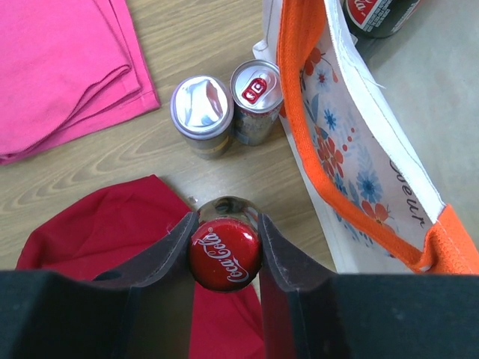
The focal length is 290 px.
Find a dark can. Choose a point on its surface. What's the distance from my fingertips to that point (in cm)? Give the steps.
Where the fingertips would meet: at (228, 220), depth ≈ 14.9 cm
Dark can: at (255, 84), depth ≈ 26.6 cm
Ahead = object depth - fingertip depth = 26.6 - 14.9 = 11.7 cm
Right of the fingertips ≈ 1.9 cm
Down from the fingertips ≈ -10.9 cm
Straight-line distance = √(ahead² + right² + down²) = √(11.7² + 1.9² + (-10.9)²) = 16.1 cm
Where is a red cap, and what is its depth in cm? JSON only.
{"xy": [225, 246], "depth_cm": 10.1}
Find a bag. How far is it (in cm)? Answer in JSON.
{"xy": [326, 134], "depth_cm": 29.1}
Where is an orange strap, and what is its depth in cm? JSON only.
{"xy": [447, 253], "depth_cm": 14.4}
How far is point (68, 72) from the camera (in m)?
0.370
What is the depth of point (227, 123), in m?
0.253
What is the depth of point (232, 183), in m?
0.391
